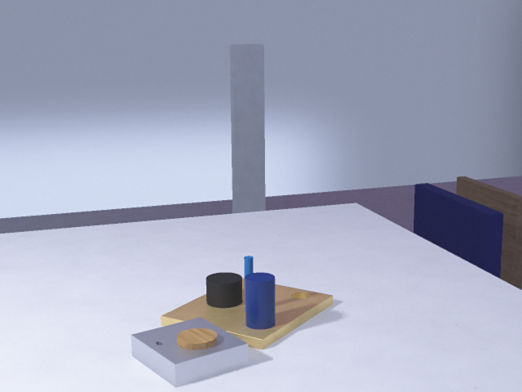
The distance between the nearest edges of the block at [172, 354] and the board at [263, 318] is 5 mm.
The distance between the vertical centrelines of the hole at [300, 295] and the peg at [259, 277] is 107 mm.
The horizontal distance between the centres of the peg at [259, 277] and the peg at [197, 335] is 103 mm.
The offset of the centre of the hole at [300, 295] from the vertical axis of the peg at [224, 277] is 95 mm.
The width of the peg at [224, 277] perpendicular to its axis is 44 mm.
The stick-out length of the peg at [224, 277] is 31 mm.
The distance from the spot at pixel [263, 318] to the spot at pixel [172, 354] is 131 mm.
